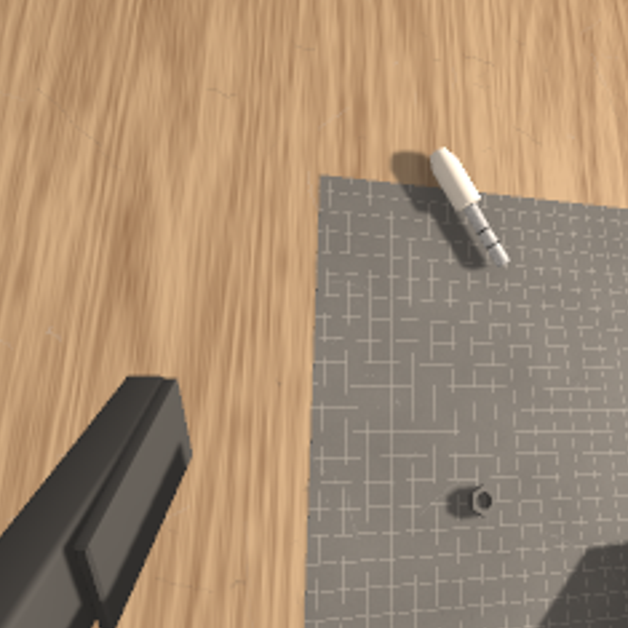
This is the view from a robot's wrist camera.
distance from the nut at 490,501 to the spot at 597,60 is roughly 8.9 inches
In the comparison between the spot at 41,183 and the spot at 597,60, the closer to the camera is the spot at 41,183.
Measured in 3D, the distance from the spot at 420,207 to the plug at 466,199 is 0.8 inches.
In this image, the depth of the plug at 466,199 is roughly 12.8 inches.
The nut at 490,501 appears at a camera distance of 12.1 inches.
